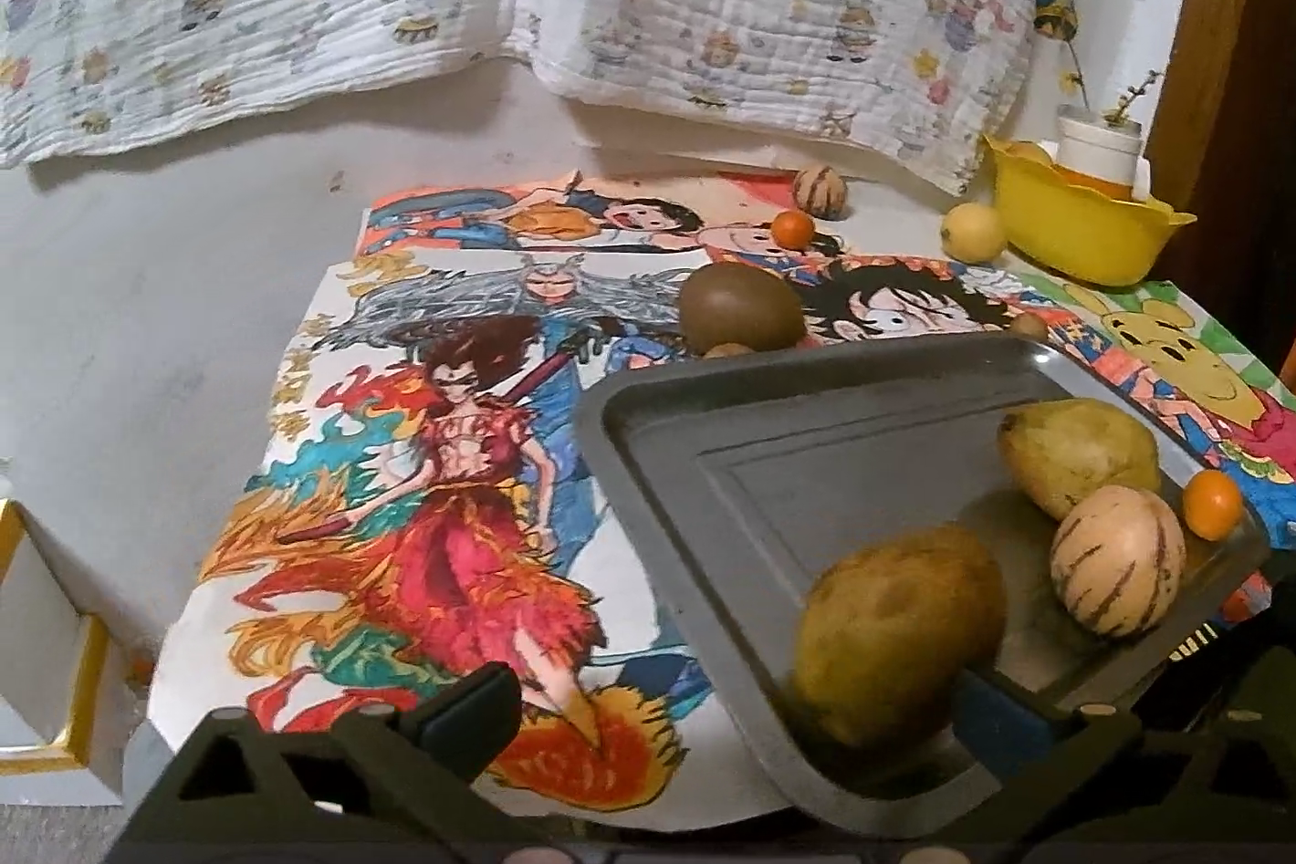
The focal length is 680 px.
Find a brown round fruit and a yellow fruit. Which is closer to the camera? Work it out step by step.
Brown round fruit: pixel (727, 302), depth ≈ 31.7 cm
Yellow fruit: pixel (910, 611), depth ≈ 15.6 cm
Compare the depths: 15.6 < 31.7
Closer: yellow fruit
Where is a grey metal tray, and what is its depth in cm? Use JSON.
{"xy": [742, 475], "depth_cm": 25.9}
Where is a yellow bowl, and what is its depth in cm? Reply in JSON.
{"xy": [1102, 240], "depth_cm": 51.3}
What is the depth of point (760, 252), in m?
0.479
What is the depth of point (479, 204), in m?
0.472
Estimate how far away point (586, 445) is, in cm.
23.7
